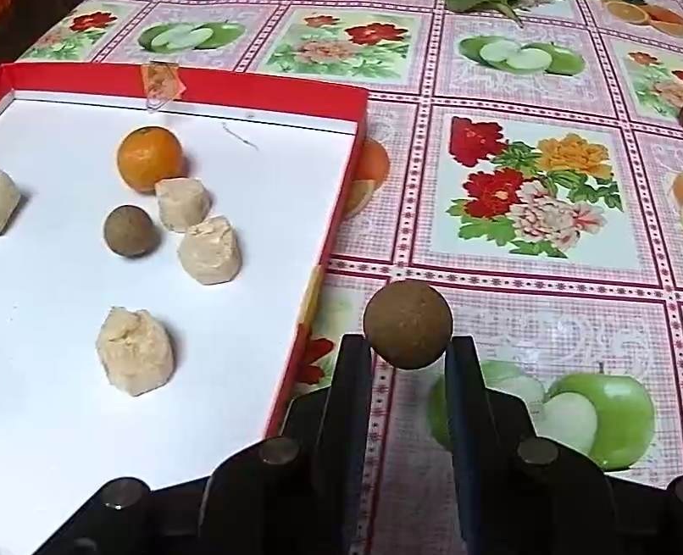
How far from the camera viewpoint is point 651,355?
18.5cm

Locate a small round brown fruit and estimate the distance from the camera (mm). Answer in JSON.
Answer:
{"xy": [408, 325], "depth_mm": 119}

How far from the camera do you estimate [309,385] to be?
19.1 cm

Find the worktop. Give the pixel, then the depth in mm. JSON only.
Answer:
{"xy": [582, 321], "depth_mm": 197}

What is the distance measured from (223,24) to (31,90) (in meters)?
0.153

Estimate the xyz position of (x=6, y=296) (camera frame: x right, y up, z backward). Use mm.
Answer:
(-157, -13, -209)

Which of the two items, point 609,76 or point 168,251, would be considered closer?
point 168,251

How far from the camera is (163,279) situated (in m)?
0.214

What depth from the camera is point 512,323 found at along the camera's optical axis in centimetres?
20.1

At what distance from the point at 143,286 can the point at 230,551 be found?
6.56 inches

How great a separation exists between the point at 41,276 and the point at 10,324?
0.091 feet

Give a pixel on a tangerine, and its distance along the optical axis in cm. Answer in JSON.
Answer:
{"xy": [150, 158], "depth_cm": 22.6}

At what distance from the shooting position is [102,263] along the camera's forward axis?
22.0 centimetres

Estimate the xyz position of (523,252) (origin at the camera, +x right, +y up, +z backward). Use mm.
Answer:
(79, 10, -219)

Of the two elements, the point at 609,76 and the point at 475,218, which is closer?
the point at 475,218

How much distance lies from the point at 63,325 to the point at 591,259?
23.1 centimetres

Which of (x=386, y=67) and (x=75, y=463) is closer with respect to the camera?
(x=75, y=463)

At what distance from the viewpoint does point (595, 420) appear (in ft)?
0.567

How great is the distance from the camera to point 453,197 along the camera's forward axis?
0.241 meters

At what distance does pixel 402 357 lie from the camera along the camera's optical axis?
120mm
